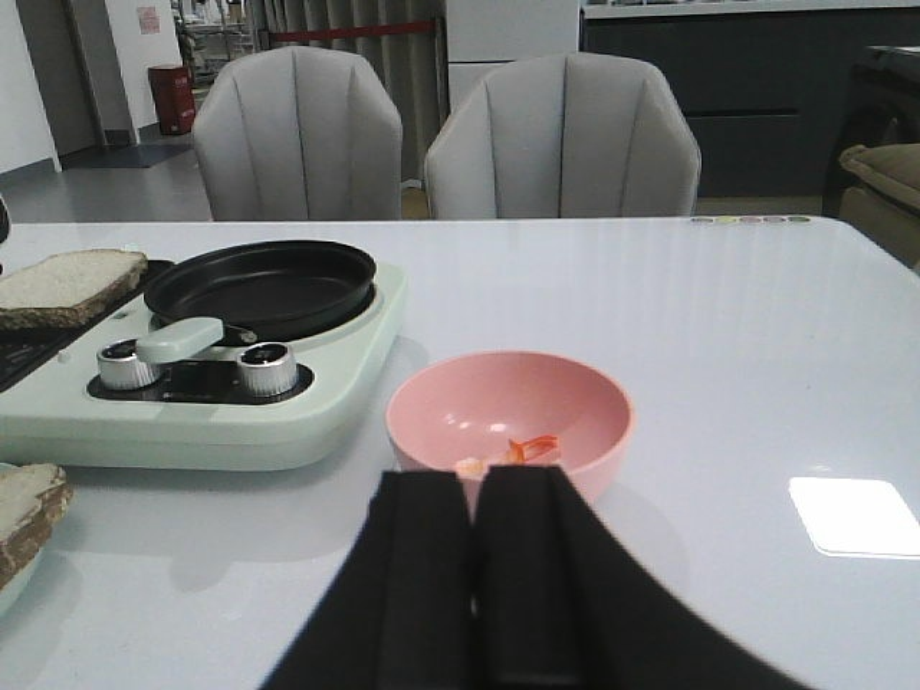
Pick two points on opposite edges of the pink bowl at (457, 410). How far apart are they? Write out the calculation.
Actual size ≈ 12.7 cm
Edge pixels: (393, 397), (627, 437)
Apparent size = sqrt((627 - 393)^2 + (437 - 397)^2) = 237 px
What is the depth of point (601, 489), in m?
0.347
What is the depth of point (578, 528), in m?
0.096
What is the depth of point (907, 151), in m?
1.412
